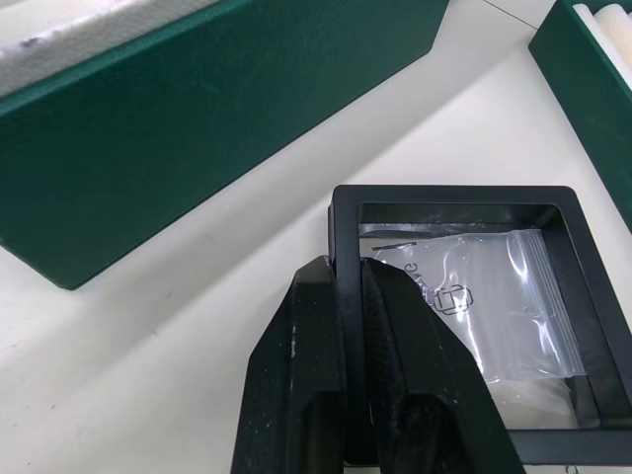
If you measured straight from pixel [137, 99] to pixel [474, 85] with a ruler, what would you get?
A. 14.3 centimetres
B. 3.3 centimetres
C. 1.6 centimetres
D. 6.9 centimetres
A
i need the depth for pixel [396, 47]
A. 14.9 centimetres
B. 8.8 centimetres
A
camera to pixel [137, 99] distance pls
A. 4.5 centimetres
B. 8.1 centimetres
B
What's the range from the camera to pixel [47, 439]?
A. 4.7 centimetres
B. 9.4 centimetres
B
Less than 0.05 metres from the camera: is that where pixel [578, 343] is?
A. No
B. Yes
A
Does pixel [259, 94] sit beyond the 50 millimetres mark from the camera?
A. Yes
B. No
A
